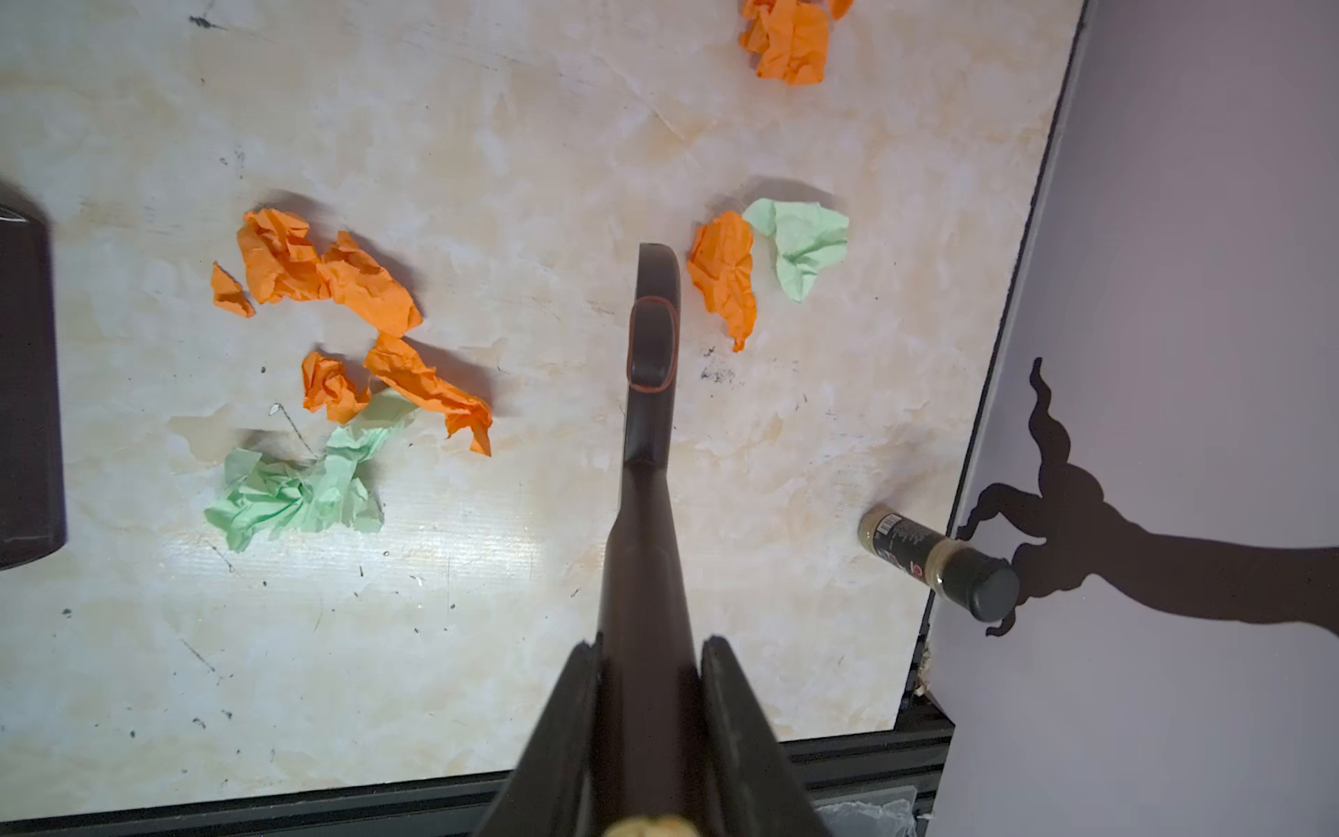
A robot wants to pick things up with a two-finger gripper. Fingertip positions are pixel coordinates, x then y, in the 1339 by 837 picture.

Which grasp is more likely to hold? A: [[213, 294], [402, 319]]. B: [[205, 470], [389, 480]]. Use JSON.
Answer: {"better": "B", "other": "misses"}

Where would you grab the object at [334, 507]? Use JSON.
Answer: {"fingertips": [[310, 438], [389, 474]]}

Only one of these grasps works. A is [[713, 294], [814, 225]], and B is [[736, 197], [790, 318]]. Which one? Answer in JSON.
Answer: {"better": "B", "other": "too_narrow"}

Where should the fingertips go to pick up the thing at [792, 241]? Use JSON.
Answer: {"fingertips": [[734, 195], [792, 316]]}

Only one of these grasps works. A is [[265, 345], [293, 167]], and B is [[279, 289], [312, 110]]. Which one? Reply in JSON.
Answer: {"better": "A", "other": "finger_hits_object"}

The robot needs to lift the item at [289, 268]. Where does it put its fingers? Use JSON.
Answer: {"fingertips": [[262, 341], [321, 183]]}

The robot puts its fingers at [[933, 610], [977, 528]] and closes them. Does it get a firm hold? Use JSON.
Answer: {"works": true}

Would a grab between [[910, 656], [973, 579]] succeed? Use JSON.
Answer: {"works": false, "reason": "finger_hits_object"}

